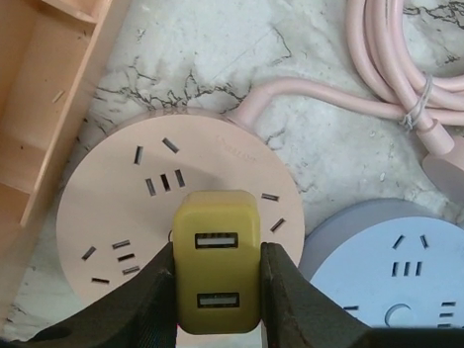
If this image were rotated 180 degrees, on which side of the yellow plug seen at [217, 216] would the round blue socket hub be, left or right?
left

Calling sorted(objects, key=lambda o: o.y) on pixel coordinates with y pointing down, which is first, the yellow plug or the round pink power strip?
the round pink power strip

For the shortest reach from an image edge to the round blue socket hub, should the arm enter from the left or right edge?
right

Relative to the round blue socket hub, does the yellow plug belong to the background or the foreground of the shot?
the foreground

Turn the image a quarter turn counterclockwise. Which of the round pink power strip or the yellow plug would then be further left?
the round pink power strip

